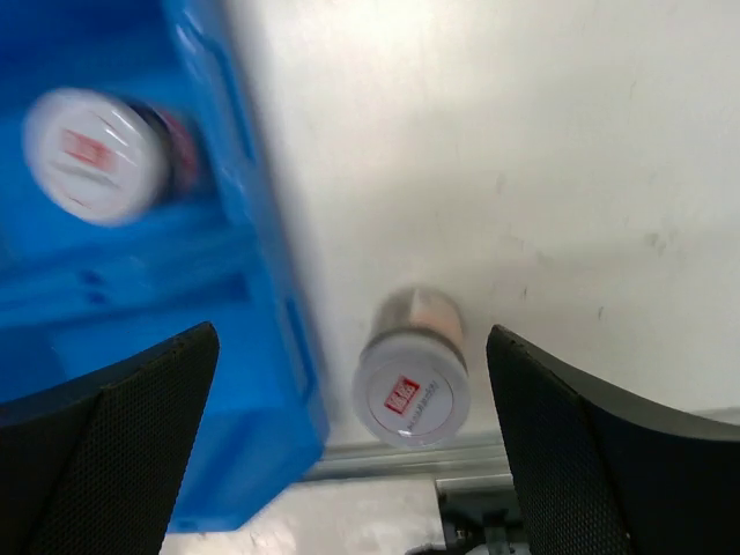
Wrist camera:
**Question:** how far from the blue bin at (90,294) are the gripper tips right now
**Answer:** Distance from the claw tips to the blue bin is estimated at 143 millimetres.

